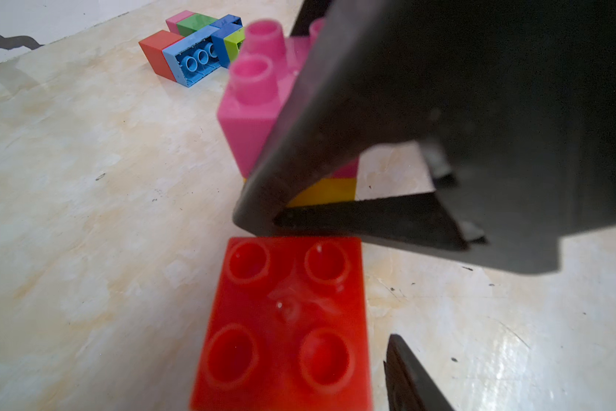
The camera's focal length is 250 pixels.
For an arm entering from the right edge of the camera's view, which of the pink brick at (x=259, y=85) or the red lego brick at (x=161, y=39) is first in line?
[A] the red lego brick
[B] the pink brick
[B] the pink brick

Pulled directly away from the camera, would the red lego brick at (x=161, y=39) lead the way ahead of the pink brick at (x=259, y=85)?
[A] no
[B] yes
[B] yes

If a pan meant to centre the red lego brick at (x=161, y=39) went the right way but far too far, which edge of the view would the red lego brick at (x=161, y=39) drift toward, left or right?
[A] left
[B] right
[B] right

